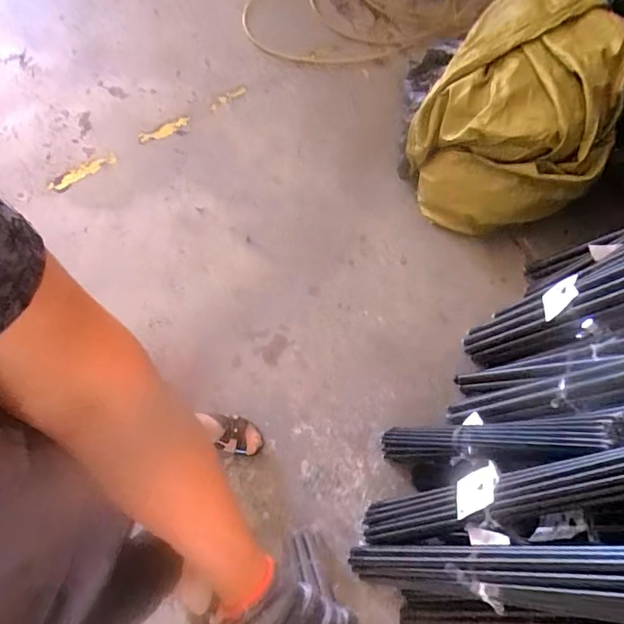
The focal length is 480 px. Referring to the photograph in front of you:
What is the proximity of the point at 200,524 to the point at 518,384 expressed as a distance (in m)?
0.878

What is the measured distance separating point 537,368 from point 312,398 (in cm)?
54.5

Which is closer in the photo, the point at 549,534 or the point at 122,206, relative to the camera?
the point at 549,534

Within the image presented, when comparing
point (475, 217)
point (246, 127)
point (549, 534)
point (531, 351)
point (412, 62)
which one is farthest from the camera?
point (412, 62)

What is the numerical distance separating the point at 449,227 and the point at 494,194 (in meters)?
0.154

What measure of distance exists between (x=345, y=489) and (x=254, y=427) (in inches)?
10.67

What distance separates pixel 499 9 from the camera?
1115mm

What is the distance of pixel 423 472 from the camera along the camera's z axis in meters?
1.158

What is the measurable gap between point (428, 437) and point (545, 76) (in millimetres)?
911

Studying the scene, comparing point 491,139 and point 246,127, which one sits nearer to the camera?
point 491,139

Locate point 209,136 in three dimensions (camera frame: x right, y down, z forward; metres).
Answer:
(-0.312, -0.537, 1.442)

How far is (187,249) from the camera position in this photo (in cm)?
137.0

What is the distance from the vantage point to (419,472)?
116.4 cm

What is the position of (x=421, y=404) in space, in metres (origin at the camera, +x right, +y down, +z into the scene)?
(0.280, 0.237, 1.230)

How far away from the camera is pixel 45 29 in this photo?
1491 mm

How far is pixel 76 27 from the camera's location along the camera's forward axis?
4.859ft

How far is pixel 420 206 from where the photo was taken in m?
1.331

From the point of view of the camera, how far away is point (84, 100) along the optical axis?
1.451 meters

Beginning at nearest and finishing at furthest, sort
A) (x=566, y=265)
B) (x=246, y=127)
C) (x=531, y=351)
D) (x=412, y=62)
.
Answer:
(x=531, y=351)
(x=566, y=265)
(x=246, y=127)
(x=412, y=62)

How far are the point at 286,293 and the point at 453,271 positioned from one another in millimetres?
485

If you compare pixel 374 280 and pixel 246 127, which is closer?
pixel 374 280

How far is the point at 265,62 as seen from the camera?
156.0 cm

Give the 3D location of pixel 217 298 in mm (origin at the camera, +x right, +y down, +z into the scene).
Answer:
(-259, -37, 1308)
